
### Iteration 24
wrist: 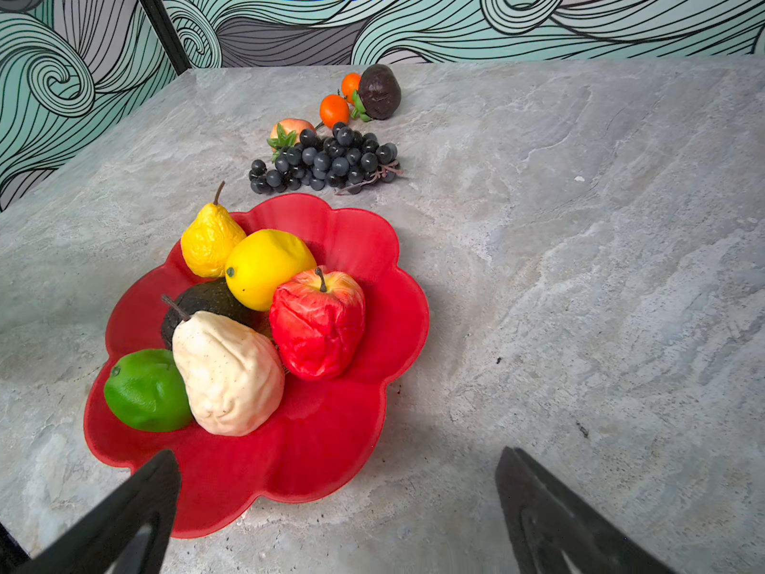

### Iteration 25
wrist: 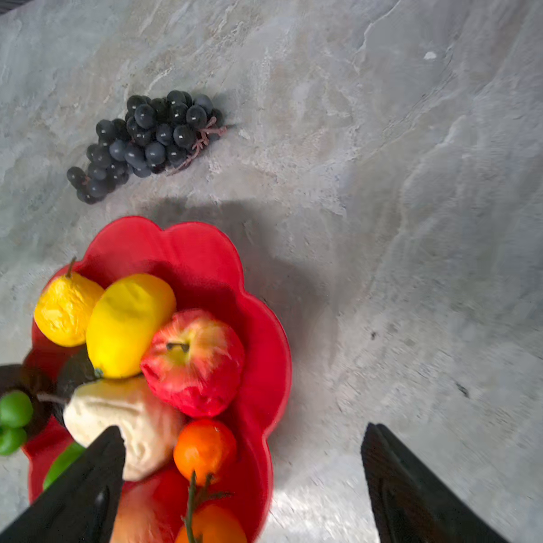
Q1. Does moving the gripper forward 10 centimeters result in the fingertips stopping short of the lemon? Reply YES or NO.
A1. YES

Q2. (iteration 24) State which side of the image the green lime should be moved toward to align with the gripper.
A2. right

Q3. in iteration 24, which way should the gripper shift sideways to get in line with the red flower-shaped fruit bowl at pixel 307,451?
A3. left

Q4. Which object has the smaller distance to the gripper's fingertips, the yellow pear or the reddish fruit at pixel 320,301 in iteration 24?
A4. reddish fruit

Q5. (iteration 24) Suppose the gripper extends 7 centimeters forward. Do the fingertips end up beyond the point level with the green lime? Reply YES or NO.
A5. NO

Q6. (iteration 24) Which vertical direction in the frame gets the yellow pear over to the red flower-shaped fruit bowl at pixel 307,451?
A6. down

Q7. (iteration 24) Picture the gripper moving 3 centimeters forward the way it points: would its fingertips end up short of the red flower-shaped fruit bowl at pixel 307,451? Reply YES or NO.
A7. YES

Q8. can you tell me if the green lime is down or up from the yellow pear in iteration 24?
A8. down

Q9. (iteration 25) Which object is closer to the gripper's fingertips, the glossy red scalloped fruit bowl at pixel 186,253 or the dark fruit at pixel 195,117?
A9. glossy red scalloped fruit bowl

